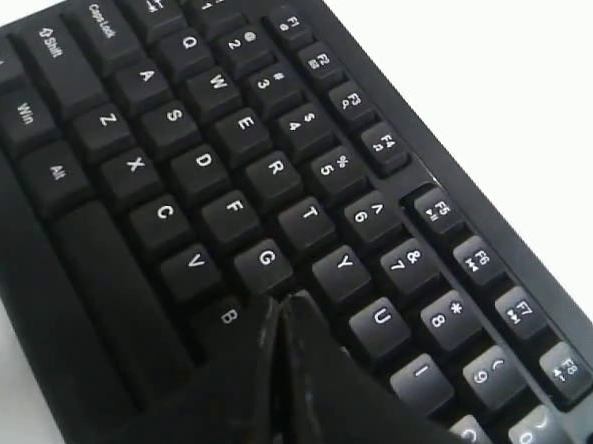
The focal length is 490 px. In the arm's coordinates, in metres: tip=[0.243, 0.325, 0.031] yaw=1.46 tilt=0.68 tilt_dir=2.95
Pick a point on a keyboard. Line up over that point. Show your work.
Keyboard: at (169, 160)
Spot straight below the gripper: (272, 361)
Offset right in the image ≈ -0.033 m
Offset up in the image ≈ 0.062 m
Image right, in the arm's axes = (cos(yaw), sin(yaw)) = (cos(1.46), sin(1.46)) = (0.111, 0.994)
Image up, in the arm's axes = (-sin(yaw), cos(yaw)) = (-0.994, 0.111)
Move = offset right × image right + offset up × image up = -0.033 × (0.111, 0.994) + 0.062 × (-0.994, 0.111) = (-0.065, -0.026) m
Target = tip + move = (0.243, 0.325) + (-0.065, -0.026) = (0.178, 0.299) m
Length of the move = √((-0.065)² + (-0.026)²) = 0.070 m
Lined up before moving (within 0.02 m)? 0.070 ≥ 0.02, so no
